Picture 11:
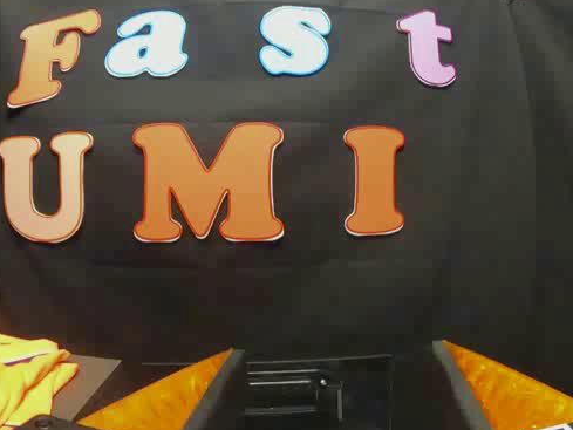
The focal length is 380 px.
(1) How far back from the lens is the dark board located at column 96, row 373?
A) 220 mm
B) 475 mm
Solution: B
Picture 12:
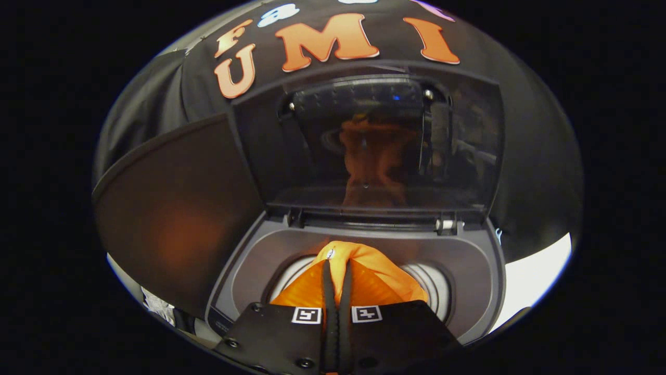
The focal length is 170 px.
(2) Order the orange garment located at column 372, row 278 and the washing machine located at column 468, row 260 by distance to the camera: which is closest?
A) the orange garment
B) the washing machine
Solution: A
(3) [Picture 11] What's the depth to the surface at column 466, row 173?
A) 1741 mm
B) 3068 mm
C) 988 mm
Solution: C
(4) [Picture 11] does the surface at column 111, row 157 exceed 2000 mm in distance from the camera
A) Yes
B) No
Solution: B
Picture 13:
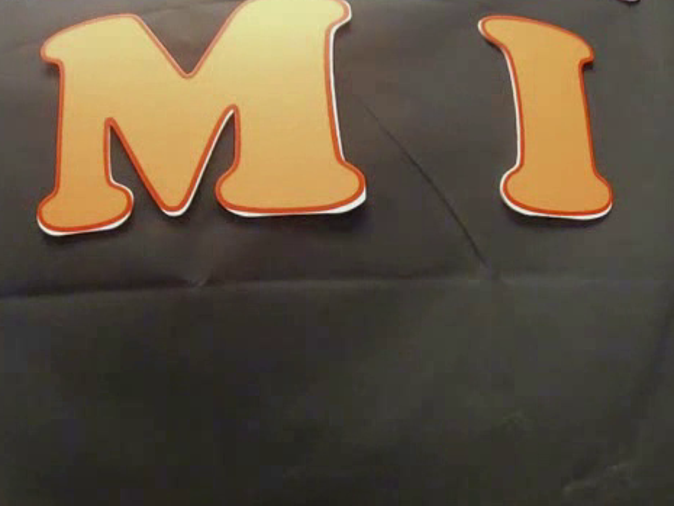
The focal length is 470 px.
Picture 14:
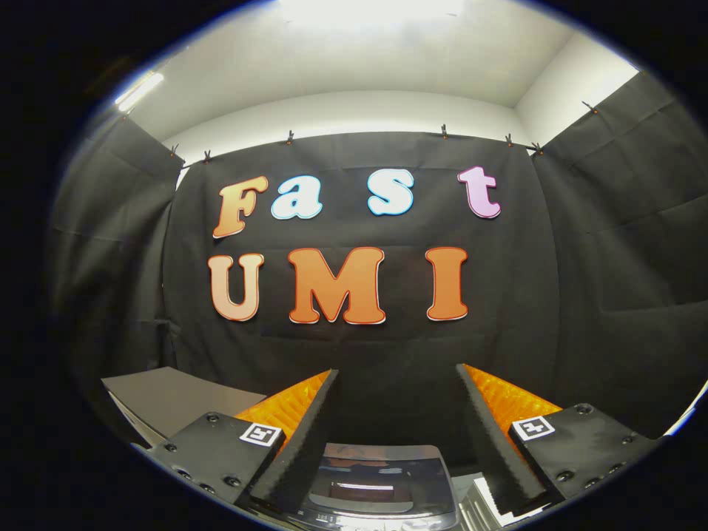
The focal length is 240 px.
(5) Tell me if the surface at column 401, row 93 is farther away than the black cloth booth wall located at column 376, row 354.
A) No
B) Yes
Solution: B
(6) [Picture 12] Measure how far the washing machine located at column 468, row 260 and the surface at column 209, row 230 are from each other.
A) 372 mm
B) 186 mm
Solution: A
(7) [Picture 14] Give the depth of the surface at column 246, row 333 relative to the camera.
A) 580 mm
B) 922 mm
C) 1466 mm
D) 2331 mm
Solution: B
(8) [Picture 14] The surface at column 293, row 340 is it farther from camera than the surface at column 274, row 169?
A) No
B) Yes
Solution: A
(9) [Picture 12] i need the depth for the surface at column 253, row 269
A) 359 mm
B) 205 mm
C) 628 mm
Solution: B
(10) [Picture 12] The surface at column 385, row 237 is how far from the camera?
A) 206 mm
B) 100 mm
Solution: A
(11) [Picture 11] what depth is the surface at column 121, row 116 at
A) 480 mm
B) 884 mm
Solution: B
